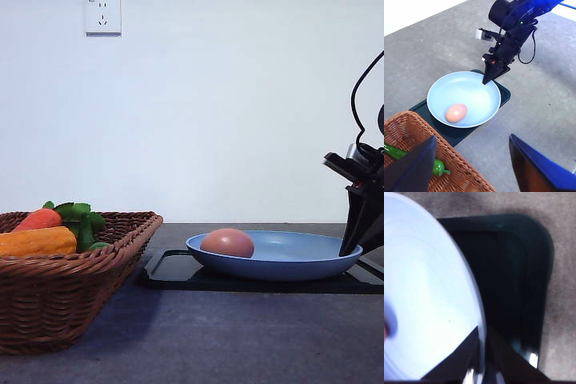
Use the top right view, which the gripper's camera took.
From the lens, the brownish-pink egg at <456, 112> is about 454 millimetres away.
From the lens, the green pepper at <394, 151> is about 379 millimetres away.
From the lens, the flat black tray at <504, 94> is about 550 millimetres away.
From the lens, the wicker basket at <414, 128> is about 421 millimetres away.
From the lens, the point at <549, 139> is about 462 millimetres away.
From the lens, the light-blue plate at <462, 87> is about 557 millimetres away.
